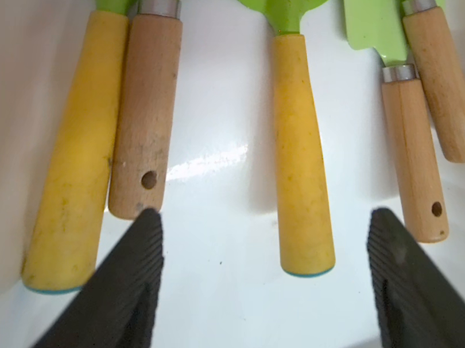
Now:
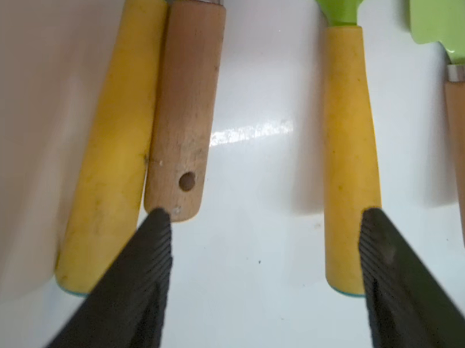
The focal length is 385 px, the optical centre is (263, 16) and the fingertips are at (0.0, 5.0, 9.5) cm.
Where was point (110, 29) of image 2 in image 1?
[75, 45]
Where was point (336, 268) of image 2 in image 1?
[288, 253]
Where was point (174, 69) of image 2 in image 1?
[136, 77]
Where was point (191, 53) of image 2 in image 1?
[151, 61]
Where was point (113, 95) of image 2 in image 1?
[79, 103]
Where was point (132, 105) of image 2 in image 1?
[97, 112]
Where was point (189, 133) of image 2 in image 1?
[150, 134]
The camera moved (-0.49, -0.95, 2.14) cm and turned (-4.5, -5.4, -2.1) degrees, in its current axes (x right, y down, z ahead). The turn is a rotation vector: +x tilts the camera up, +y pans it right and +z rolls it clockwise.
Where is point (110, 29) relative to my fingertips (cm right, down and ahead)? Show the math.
Match in image 1: (75, 45)
Lens distortion: small
Corrected for the turn = (75, 45) rotated by (4.5, 5.4, 2.1) degrees = (118, 8)
Shift in y = 8 - 29 = -21 px
Pixels from centre = 8 - 16 = -8 px
Depth = (focal length × move down - pixels from centre × move ahead) / shift = (385 × (-0.95) - (-8) × 2.14) / (-21) = (-365.75 - (-17.12)) / (-21) = -348.63 / (-21) = 16.6 cm
Right of the camera = (x - centre x) × depth / focal length = (110 - 263) × 16.6 / 385 = -6.6 cm
Down from the camera = (y - centre y) × depth / focal length = (29 - 16) × 16.6 / 385 = 0.6 cm
Offset = (right, down, depth) - fingertips = (-6.6, 0.6, 16.6) - (0.0, 5.0, 9.5) = (-6.6, -4.4, 7.1) cm
Between the fingers? no
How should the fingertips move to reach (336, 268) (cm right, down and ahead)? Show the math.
Match in image 1: (288, 253)
Lens distortion: small
Corrected for the turn = (288, 253) rotated by (4.5, 5.4, 2.1) degrees = (315, 216)
Shift in y = 216 - 268 = -52 px
Pixels from centre = 216 - 16 = 200 px
Depth = (focal length × move down - pixels from centre × move ahead) / shift = (385 × (-0.95) - 200 × 2.14) / (-52) = (-365.75 - 428) / (-52) = -793.75 / (-52) = 15.3 cm
Right of the camera ≈ 2.9 cm
Down from the camera ≈ 9.4 cm
Offset = (right, down, depth) - fingertips = (2.9, 9.4, 15.3) - (0.0, 5.0, 9.5) = (2.9, 4.4, 5.8) cm
Between the fingers? no
